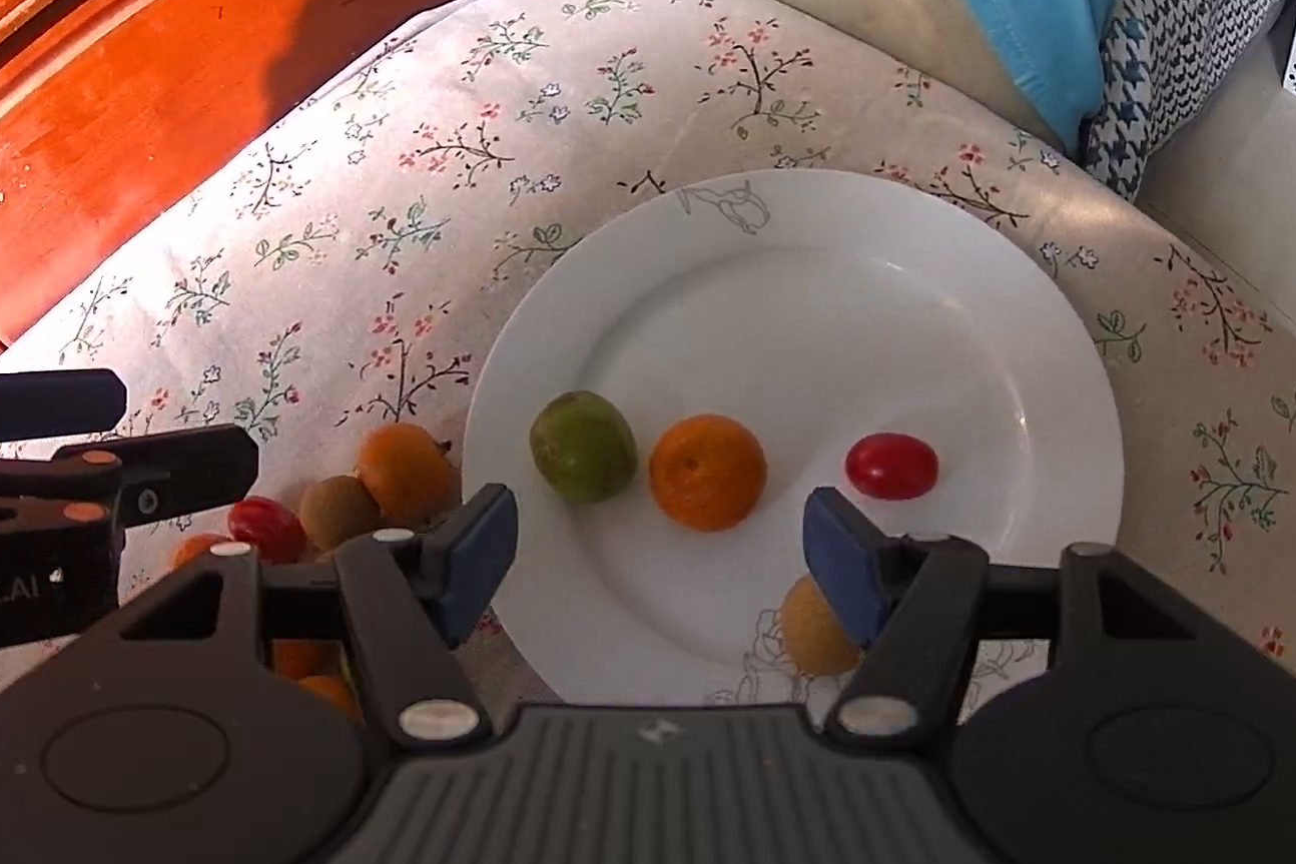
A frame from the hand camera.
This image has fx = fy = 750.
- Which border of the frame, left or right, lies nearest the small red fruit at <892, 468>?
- right
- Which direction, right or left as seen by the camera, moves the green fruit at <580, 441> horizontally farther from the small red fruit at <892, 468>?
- left
